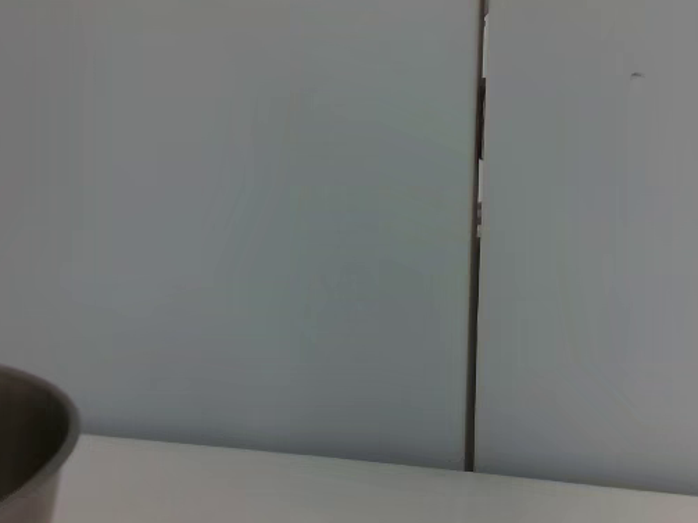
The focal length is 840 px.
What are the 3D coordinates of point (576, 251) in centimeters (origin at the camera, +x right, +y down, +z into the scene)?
(11.8, -0.5, 43.2)

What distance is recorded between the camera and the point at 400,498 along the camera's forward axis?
42.7 centimetres

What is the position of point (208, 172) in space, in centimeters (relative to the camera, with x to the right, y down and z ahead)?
(-7.7, -4.9, 47.0)

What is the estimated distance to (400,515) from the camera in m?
0.410

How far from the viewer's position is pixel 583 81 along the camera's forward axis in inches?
16.37

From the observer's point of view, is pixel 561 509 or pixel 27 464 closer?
pixel 27 464

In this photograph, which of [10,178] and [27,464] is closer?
[27,464]

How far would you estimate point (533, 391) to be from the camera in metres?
0.450

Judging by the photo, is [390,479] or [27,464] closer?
[27,464]

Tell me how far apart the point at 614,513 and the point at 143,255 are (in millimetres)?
289

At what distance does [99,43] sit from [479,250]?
23.8 centimetres

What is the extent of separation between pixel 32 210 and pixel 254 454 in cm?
19.1

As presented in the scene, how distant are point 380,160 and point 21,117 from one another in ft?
0.689

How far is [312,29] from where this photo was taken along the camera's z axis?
1.449 feet

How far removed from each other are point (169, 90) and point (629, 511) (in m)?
0.326

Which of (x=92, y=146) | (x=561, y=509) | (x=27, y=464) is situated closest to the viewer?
(x=27, y=464)

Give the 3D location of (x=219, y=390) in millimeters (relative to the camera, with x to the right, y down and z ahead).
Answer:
(-75, 75, 492)

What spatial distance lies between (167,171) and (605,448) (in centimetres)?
28.4

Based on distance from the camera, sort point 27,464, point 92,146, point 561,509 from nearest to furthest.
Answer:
1. point 27,464
2. point 561,509
3. point 92,146

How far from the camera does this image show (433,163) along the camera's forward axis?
1.442 feet

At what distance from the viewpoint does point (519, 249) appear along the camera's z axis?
43.8 cm

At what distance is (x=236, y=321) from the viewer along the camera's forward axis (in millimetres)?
482

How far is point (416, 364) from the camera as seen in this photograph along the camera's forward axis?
18.18 inches
